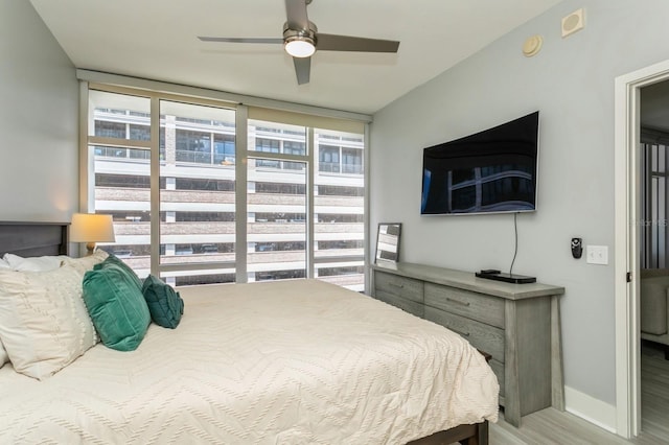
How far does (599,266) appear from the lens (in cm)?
203

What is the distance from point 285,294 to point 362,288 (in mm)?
2326

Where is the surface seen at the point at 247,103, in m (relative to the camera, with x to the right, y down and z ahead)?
(-1.03, -1.40, 3.87)

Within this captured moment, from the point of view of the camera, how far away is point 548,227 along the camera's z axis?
2318 millimetres

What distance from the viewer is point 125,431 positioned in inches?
38.5

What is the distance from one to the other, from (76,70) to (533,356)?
459cm

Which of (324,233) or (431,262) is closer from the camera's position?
(431,262)

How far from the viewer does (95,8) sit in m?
2.34

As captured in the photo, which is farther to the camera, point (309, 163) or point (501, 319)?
point (309, 163)

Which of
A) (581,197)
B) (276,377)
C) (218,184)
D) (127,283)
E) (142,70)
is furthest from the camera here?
(218,184)

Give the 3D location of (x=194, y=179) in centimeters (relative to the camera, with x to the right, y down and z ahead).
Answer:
(-159, -49, 374)

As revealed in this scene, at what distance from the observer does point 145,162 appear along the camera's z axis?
11.7 feet

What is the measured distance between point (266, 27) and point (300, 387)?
2.55 metres

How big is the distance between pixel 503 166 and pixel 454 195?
0.58 metres

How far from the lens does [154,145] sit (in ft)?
11.7

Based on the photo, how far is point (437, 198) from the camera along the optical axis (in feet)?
10.8

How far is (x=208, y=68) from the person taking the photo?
10.5ft

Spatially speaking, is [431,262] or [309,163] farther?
[309,163]

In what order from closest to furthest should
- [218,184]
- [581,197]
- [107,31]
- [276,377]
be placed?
[276,377], [581,197], [107,31], [218,184]

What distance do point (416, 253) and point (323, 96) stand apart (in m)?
2.13

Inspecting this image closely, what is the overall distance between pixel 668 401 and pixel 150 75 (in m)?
5.09

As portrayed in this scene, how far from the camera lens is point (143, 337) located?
4.87ft

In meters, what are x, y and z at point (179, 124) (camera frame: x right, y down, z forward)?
(-1.75, -1.10, 3.70)
